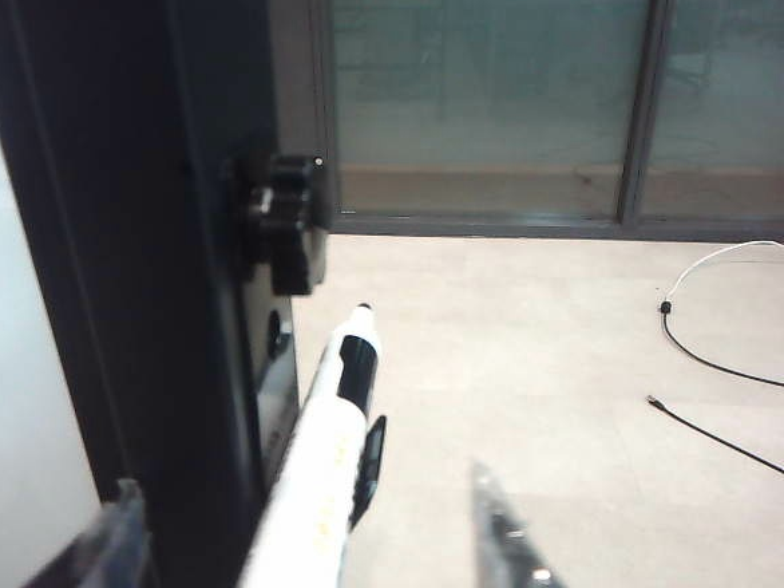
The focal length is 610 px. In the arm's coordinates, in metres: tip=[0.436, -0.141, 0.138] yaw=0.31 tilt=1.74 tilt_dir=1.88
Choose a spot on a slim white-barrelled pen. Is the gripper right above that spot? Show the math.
Slim white-barrelled pen: pixel (321, 461)
Spot straight below the gripper: (307, 519)
Error right in the picture ≈ 0.001 m
Error up in the picture ≈ 0.013 m
Picture right, in the arm's axes = (cos(yaw), sin(yaw)) = (cos(0.31), sin(0.31)) = (0.952, 0.305)
Picture up, in the arm's axes = (-sin(yaw), cos(yaw)) = (-0.305, 0.952)
Move = error right * picture right + error up * picture up = 0.001 * (0.952, 0.305) + 0.013 * (-0.305, 0.952) = (-0.003, 0.013) m
Goal = tip + move = (0.436, -0.141) + (-0.003, 0.013) = (0.433, -0.128) m
Distance to move = sqrt((-0.003)^2 + 0.013^2) = 0.013 m
Lined up (within 0.02 m)? 0.013 < 0.02, so yes
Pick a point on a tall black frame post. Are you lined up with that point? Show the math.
Tall black frame post: pixel (127, 239)
Spot straight below the gripper: (307, 519)
Error right in the picture ≈ -0.022 m
Error up in the picture ≈ 0.001 m
Picture right, in the arm's axes = (cos(yaw), sin(yaw)) = (cos(0.31), sin(0.31)) = (0.952, 0.305)
Picture up, in the arm's axes = (-sin(yaw), cos(yaw)) = (-0.305, 0.952)
Move = error right * picture right + error up * picture up = -0.022 * (0.952, 0.305) + 0.001 * (-0.305, 0.952) = (-0.021, -0.006) m
Goal = tip + move = (0.436, -0.141) + (-0.021, -0.006) = (0.415, -0.147) m
Distance to move = sqrt((-0.021)^2 + (-0.006)^2) = 0.022 m
Lined up (within 0.02 m)? 0.022 >= 0.02, so no
